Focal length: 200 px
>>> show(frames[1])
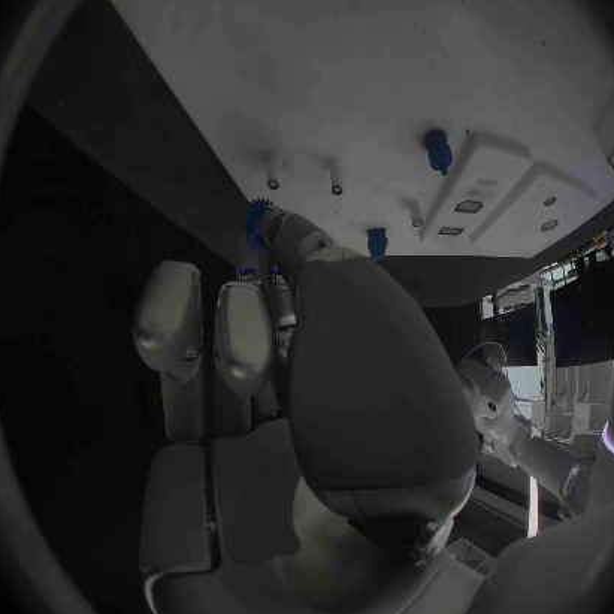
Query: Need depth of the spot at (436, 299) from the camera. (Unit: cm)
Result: Close to 47.7 cm.
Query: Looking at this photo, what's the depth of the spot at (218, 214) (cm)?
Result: Maybe 17.6 cm.
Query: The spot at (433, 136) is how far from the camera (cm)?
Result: 8.4 cm.
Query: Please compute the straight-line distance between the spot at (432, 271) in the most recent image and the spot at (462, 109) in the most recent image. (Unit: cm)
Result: Close to 26.3 cm.
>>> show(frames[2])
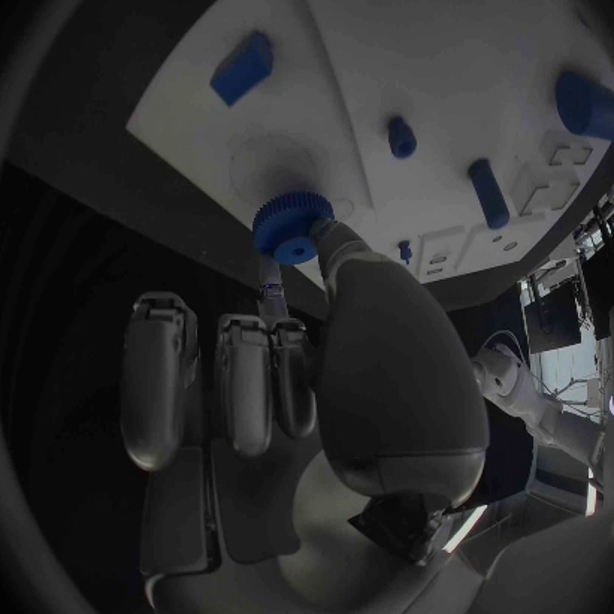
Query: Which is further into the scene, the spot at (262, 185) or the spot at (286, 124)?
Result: I think the spot at (262, 185).
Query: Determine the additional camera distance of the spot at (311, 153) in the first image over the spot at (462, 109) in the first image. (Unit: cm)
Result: 4.6 cm.
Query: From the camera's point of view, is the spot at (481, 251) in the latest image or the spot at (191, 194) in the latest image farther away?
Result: That would be the spot at (481, 251) in the latest image.
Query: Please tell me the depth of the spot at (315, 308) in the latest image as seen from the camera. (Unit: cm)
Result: It's 44.6 cm away.
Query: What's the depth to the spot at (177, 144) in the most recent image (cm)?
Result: That's 9.4 cm.
